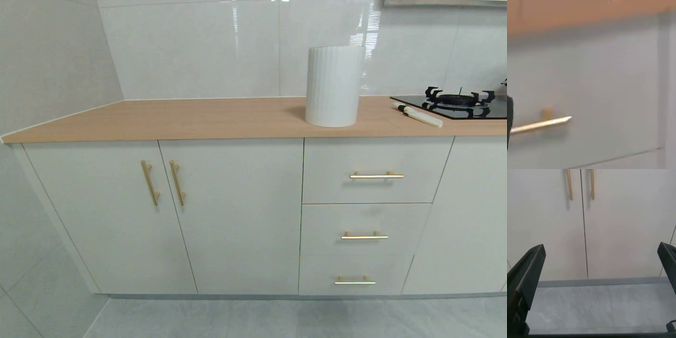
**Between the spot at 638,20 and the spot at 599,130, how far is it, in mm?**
143 millimetres

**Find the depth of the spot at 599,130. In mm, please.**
413 millimetres

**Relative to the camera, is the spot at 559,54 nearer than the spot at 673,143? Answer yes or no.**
yes

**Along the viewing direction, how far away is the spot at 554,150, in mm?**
415 millimetres

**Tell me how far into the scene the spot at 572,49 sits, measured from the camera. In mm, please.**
352 millimetres

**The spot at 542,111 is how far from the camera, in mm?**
385 millimetres

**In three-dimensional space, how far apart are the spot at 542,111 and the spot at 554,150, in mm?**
60 millimetres

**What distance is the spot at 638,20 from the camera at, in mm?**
357 millimetres

